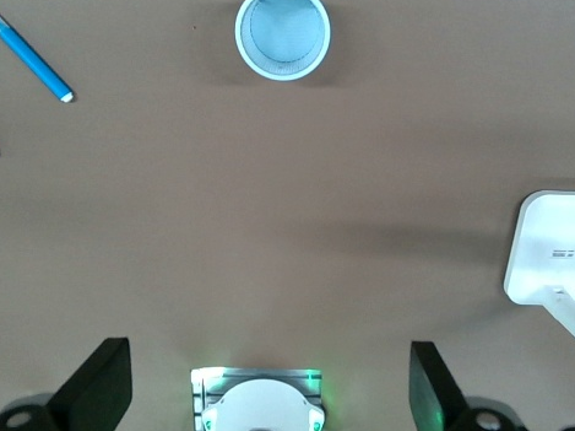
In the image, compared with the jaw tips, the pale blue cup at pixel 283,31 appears higher.
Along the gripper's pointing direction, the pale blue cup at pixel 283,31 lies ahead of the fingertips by 393 mm.
